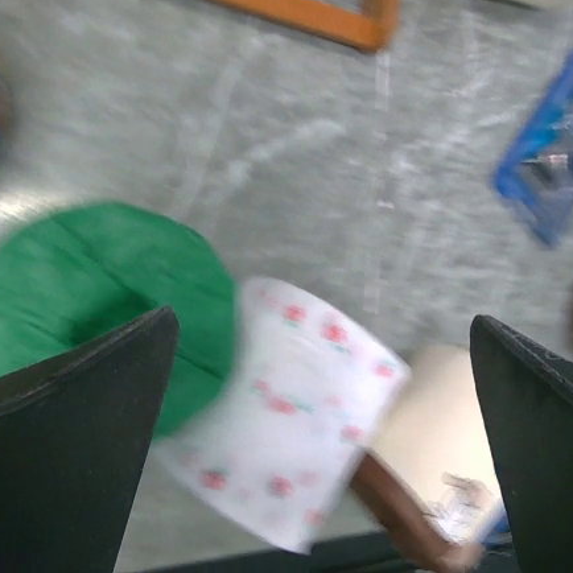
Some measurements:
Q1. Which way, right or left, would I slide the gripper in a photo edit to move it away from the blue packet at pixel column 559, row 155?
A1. left

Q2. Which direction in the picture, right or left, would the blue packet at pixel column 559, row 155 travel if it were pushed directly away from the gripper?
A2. right

